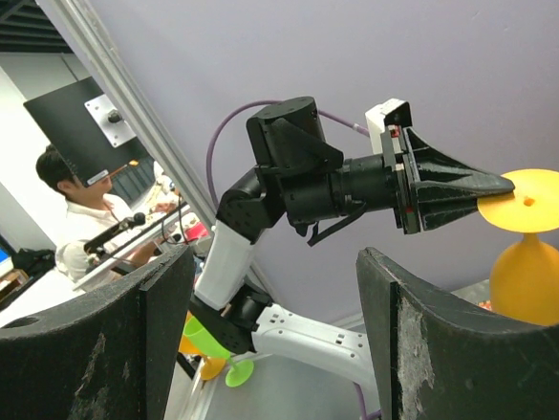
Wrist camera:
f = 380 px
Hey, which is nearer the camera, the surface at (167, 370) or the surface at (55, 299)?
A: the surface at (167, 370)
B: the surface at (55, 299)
A
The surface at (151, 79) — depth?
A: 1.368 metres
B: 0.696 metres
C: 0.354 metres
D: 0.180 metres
B
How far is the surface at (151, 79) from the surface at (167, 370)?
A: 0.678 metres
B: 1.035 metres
A
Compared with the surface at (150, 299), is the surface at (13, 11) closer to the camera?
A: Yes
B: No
B
